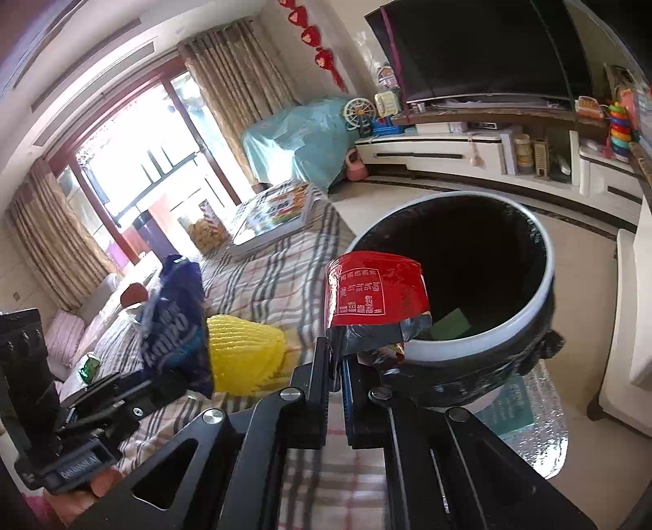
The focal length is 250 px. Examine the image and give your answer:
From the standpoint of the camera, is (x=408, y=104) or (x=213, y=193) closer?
(x=408, y=104)

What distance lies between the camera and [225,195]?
8.436 ft

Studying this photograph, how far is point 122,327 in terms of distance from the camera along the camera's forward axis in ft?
1.72

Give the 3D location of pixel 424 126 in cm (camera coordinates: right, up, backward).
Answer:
(54.2, 89.3, -119.6)

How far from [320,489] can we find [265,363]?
116mm

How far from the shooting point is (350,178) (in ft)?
6.29

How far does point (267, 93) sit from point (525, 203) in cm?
261.7

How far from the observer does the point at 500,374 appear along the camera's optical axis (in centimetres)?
15.8

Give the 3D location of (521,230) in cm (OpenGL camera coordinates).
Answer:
(18.7, 4.9, -19.2)

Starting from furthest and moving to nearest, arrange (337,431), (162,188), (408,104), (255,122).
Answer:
(162,188) → (255,122) → (408,104) → (337,431)

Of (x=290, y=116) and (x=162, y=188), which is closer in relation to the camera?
(x=290, y=116)

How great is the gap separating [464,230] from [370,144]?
1.64m

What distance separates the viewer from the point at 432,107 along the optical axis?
1.16 metres

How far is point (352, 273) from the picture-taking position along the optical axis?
11.1 centimetres

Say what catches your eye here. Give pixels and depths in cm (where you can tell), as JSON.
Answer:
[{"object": "blue wrapper", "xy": [175, 322], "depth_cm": 14.0}, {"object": "red wrapper", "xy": [375, 294], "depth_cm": 10.2}, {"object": "yellow foam net", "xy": [245, 355]}]

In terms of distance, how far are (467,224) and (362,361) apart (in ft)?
0.76

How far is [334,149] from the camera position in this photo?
1724mm

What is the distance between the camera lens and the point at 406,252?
296mm
